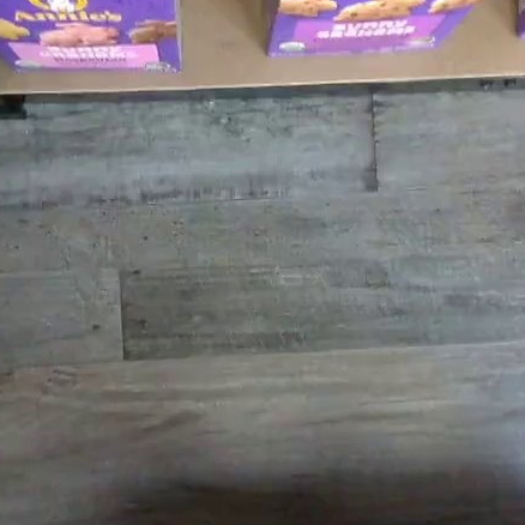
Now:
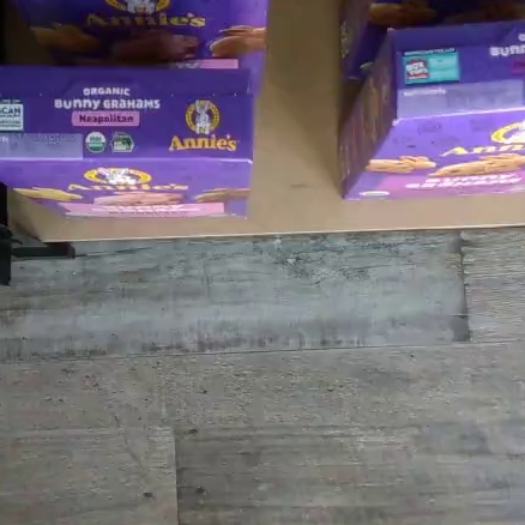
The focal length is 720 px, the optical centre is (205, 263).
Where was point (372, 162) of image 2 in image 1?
[282, 1]
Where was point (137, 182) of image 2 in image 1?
[75, 9]
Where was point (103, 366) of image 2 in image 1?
[55, 216]
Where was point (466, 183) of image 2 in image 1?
[368, 33]
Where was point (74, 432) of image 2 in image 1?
[30, 274]
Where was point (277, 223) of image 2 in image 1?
[208, 78]
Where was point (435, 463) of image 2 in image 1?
[345, 295]
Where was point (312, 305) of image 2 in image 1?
[242, 160]
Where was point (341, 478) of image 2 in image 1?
[264, 310]
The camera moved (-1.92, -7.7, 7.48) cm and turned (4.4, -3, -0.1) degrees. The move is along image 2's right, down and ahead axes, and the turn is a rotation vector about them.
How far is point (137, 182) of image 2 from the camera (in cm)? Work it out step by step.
Same point in image 1: (75, 9)
Lens distortion: small
With the camera's turn undone = (75, 9) rotated by (-4.4, 3, 0.1) degrees = (117, 71)
Disparity in y = 71 - 182 = -111 px
Pixels from centre = 71 - 263 = -192 px
Depth = (focal length * move down - pixels from centre * move ahead) / disparity = (720 * (-7.7) - (-192) * 7.48) / (-111) = (-5544 - (-1436.16)) / (-111) = -4107.84 / (-111) = 37.0 cm
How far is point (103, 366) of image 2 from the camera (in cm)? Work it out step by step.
Same point in image 1: (55, 216)
Lens distortion: small
With the camera's turn undone = (55, 216) rotated by (-4.4, 3, 0.1) degrees = (94, 271)
Disparity in y = 271 - 366 = -95 px
Pixels from centre = 271 - 263 = 8 px
Depth = (focal length * move down - pixels from centre * move ahead) / disparity = (720 * (-7.7) - 8 * 7.48) / (-95) = (-5544 - 59.84) / (-95) = -5603.84 / (-95) = 59.0 cm
